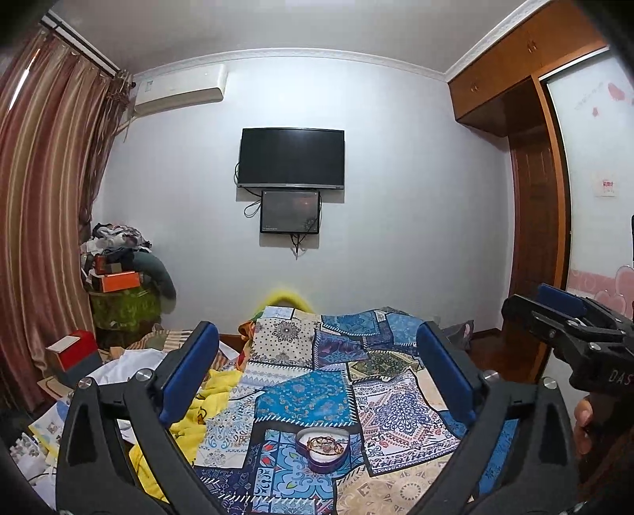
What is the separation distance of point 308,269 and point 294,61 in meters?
1.724

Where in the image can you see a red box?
[75, 353]

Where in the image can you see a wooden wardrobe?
(531, 222)

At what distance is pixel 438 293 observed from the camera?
1.827 m

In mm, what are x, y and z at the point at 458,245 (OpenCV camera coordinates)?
(1174, -88, 1799)

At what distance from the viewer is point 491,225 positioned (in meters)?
1.812

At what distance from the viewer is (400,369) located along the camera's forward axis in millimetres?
661

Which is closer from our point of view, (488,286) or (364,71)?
(364,71)

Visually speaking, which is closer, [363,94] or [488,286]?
[363,94]

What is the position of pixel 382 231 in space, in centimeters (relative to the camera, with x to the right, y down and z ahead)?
(47.5, -17.8, 173.3)

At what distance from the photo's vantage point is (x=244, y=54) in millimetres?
1481

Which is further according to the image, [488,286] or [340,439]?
[488,286]

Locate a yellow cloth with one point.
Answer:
(205,400)

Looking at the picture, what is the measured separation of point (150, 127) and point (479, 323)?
11.428 ft

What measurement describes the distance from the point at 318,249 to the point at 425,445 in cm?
147.3

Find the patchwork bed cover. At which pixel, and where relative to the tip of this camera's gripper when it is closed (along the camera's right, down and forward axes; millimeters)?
(304, 400), offset (-30, 301, 364)

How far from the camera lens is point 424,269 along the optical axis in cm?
179.1

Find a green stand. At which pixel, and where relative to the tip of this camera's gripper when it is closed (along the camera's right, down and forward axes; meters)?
[122, 293], offset (-1.234, 0.207, 1.030)

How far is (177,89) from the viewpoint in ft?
4.447

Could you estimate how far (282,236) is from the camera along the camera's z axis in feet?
5.510

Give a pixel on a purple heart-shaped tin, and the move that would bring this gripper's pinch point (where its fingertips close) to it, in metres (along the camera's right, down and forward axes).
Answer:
(322, 449), offset (0.008, 0.305, 0.195)

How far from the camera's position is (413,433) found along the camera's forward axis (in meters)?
0.330

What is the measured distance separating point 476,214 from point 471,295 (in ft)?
2.380
